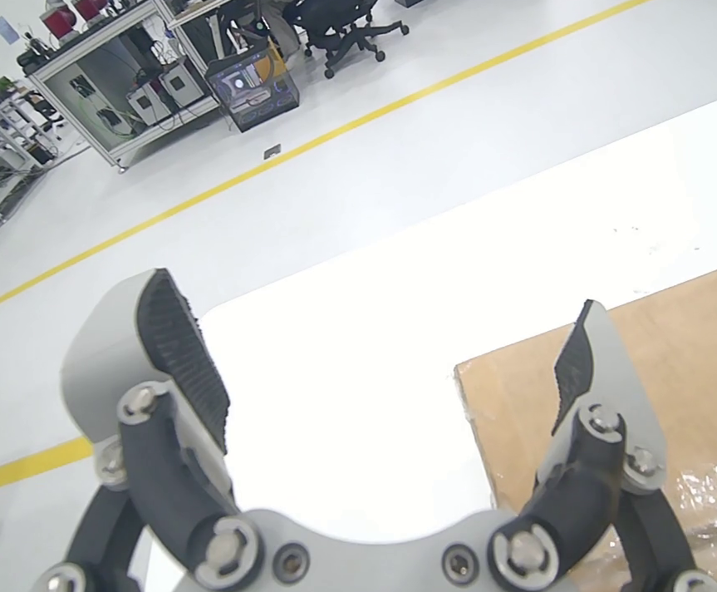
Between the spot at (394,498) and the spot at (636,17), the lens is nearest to the spot at (394,498).
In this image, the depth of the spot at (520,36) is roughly 2.13 meters.
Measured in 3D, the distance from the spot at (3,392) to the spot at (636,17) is 3.66 meters.
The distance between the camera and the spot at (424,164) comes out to 1.73 meters.
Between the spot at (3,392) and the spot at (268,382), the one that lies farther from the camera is the spot at (3,392).
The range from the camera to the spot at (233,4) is 2.60 meters.
